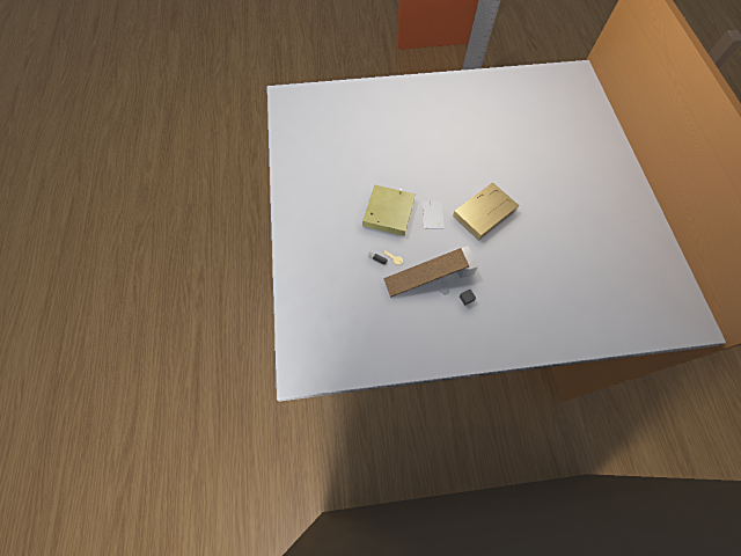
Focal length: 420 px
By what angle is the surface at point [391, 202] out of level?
0°
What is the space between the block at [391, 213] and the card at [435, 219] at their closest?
2.1 centimetres
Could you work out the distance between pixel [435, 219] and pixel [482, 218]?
11.9 centimetres
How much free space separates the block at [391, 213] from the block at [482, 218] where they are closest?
10.9 centimetres
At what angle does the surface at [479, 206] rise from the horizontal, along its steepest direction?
0°
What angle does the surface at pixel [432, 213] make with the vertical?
90°
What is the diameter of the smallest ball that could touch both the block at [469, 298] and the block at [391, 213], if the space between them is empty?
21.1 centimetres
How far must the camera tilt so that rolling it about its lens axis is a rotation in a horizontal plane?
24°
